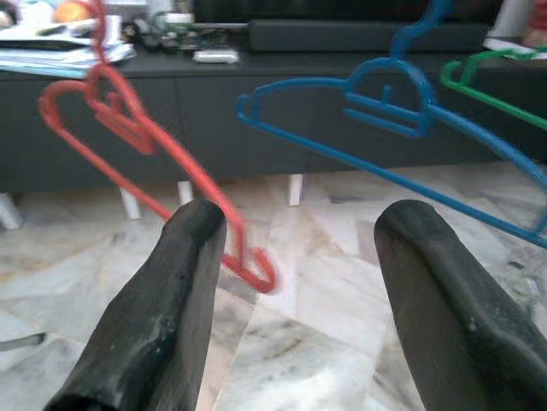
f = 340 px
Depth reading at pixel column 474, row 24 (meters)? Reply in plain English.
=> The depth of pixel column 474, row 24 is 1.001 meters.
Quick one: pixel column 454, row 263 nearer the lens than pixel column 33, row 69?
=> Yep.
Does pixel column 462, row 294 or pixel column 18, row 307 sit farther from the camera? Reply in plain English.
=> When pixel column 462, row 294 and pixel column 18, row 307 are compared by camera distance, the farther is pixel column 18, row 307.
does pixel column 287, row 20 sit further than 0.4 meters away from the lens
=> Yep.
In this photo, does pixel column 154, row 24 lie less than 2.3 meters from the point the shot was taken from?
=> Yep.
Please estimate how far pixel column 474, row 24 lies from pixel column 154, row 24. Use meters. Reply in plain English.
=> A string stretched from pixel column 474, row 24 to pixel column 154, row 24 would measure 0.961 meters.
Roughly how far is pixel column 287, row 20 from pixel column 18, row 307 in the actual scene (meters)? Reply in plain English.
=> From pixel column 287, row 20 to pixel column 18, row 307 it is 1.034 meters.
